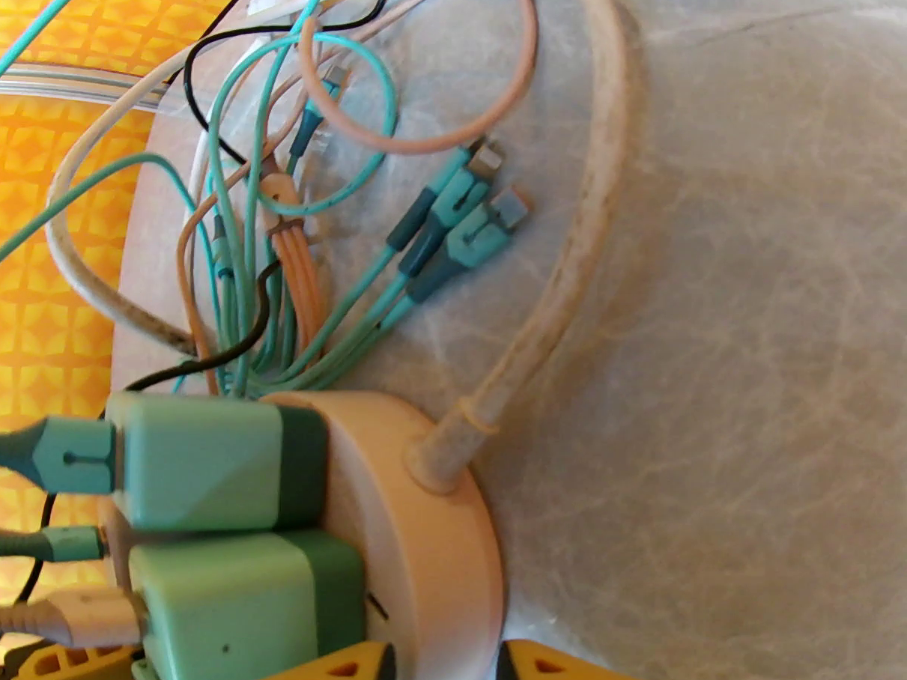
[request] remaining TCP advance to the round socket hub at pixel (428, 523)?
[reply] 1.9 centimeters.
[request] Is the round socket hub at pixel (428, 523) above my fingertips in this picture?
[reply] Yes.
